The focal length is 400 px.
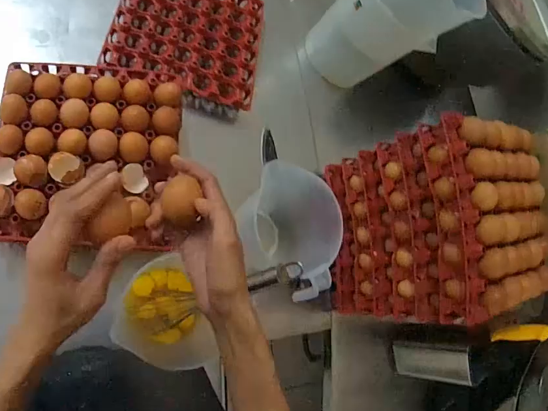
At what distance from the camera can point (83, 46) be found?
0.626 metres

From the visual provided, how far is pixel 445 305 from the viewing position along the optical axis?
0.529 metres

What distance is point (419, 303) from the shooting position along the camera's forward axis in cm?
58.2

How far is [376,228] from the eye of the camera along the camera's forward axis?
682 mm

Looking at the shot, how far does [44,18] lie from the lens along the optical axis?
0.609 metres

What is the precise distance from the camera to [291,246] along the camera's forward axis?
28.32 inches

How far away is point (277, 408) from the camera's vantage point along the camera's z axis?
15.02 inches

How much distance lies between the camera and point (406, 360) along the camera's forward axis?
793mm
